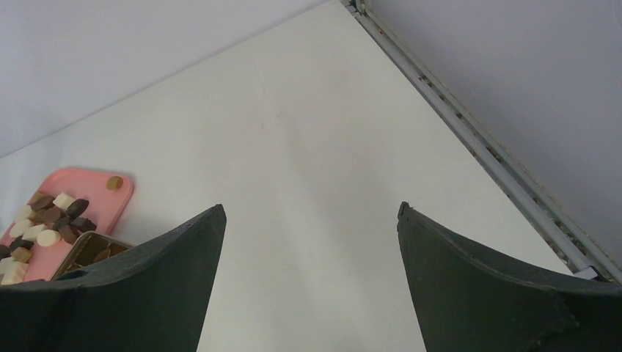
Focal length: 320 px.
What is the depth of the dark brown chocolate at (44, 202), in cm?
52.0
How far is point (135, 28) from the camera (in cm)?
59.1
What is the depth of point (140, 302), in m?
0.076
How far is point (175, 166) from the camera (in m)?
0.537
